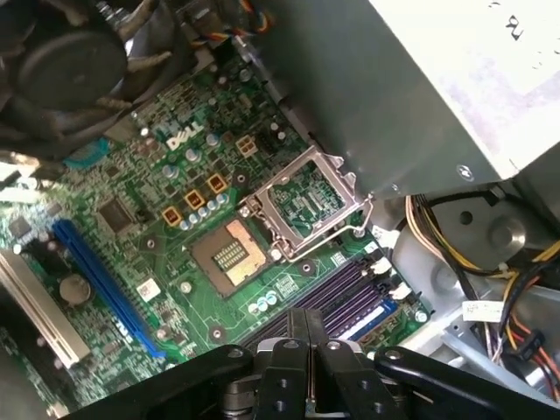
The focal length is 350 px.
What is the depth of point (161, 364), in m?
0.23
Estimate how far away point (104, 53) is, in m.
0.13
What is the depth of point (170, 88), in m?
0.23
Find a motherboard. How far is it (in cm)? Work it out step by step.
Location: (152, 257)
Opposite edges: (32, 381), (342, 174)
Size in pixels = sqrt((342 - 32)^2 + (381 - 174)^2) = 373 px
Physical size: about 24.7 cm
Distance from the camera = focal length * physical size / size in pixels = 350 * 24.7 / 373 = 23.2 cm
